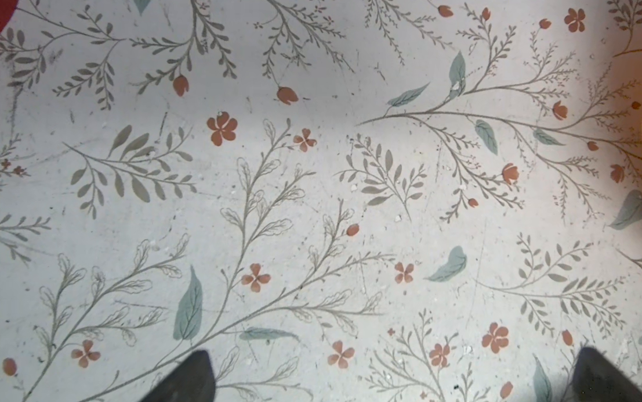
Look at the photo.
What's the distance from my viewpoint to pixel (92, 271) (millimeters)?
232
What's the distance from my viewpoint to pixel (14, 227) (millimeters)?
231
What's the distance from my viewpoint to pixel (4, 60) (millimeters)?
228
